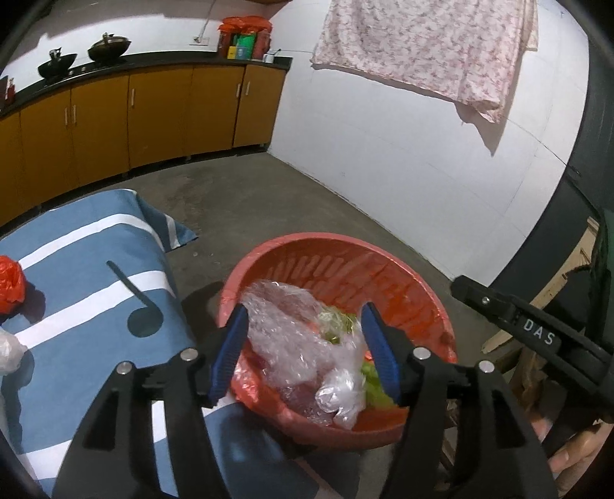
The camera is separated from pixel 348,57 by 107.4cm.
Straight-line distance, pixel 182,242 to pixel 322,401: 52.4cm.
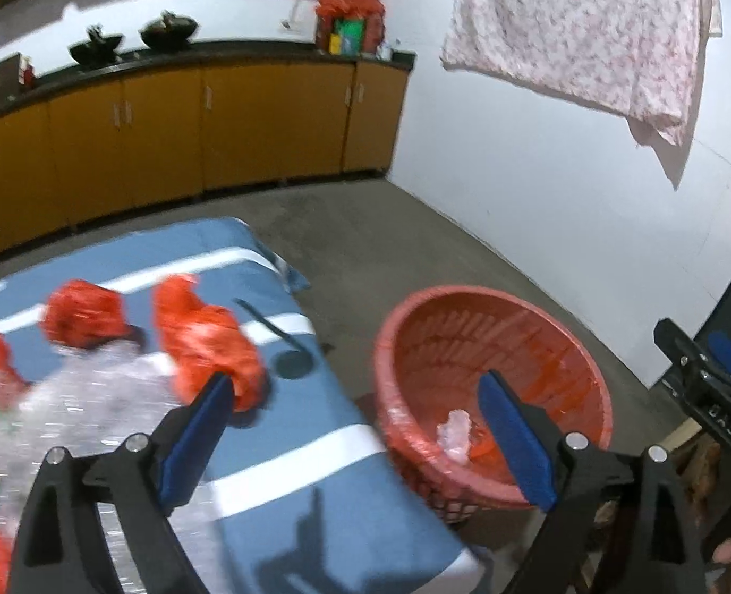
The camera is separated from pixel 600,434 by 24.9cm.
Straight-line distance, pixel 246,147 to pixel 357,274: 88.5cm.
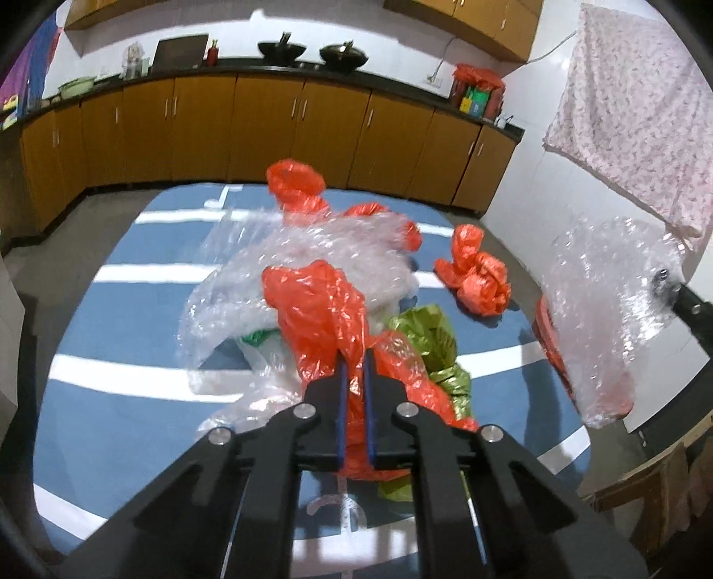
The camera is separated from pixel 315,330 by 12.2cm.
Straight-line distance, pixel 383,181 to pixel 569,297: 166.2cm.
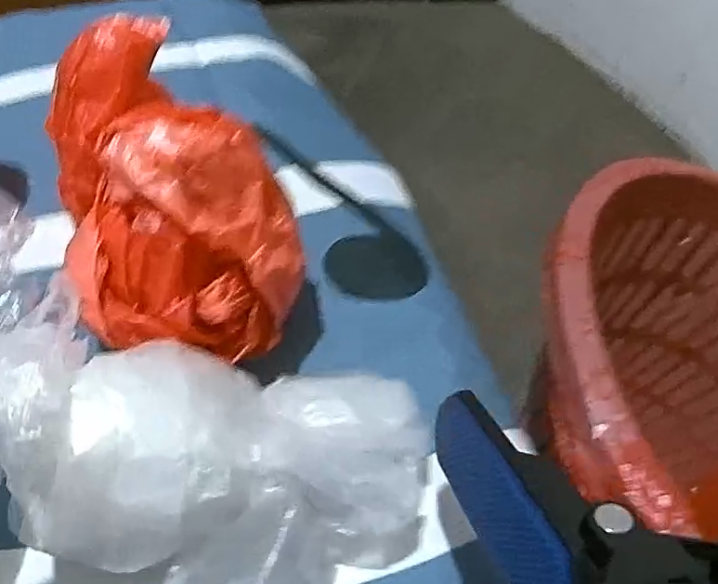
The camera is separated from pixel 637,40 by 137.5cm.
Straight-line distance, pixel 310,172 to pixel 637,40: 155.1cm.
